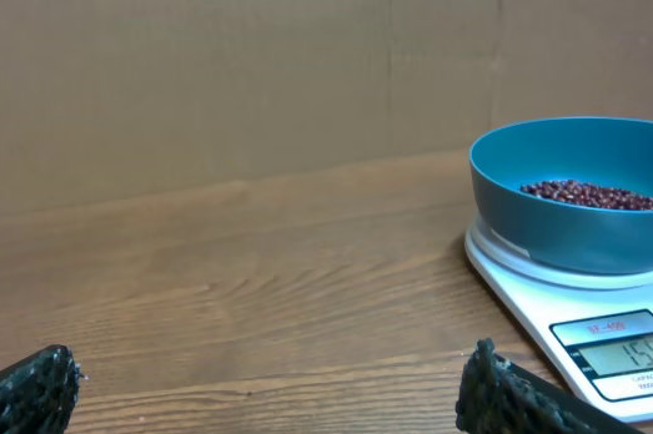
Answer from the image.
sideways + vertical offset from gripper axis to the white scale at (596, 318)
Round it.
The alignment correction needed for the white scale at (596, 318) in the end effector's frame is 9 inches to the right and 4 inches down.
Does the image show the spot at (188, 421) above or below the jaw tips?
The spot at (188, 421) appears below the jaw tips in the image.
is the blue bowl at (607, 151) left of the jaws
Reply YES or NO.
NO.
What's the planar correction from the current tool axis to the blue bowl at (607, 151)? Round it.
The alignment correction needed for the blue bowl at (607, 151) in the gripper's frame is 11 inches to the right and 1 inch down.
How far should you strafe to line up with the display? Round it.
The arm's lateral step to align the jaws with the display is 9 inches to the right.
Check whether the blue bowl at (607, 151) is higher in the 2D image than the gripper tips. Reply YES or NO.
YES.
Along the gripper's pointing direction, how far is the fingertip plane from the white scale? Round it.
Along the gripper's pointing direction, the white scale lies ahead of the fingertips by 6 inches.
